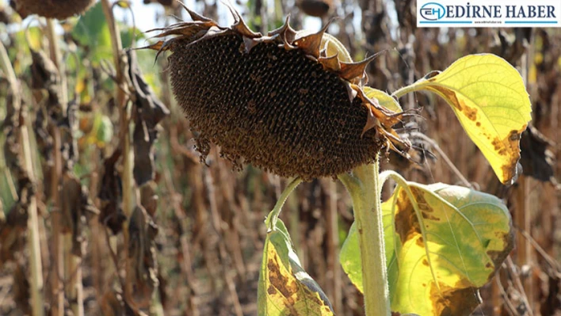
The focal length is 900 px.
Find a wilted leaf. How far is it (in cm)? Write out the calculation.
Pixel: (485, 106)
Opposite edges: (456, 60), (517, 174)
Size in the image = sqrt((517 - 456)**2 + (174 - 60)**2) = 129 px
Actual size ~ 9.5 cm
Depth = focal length * actual size / size in the image = 900 * 9.5 / 129 = 66.3 cm
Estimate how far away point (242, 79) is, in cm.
59.5
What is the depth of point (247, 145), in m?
0.61
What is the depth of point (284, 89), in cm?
59.3
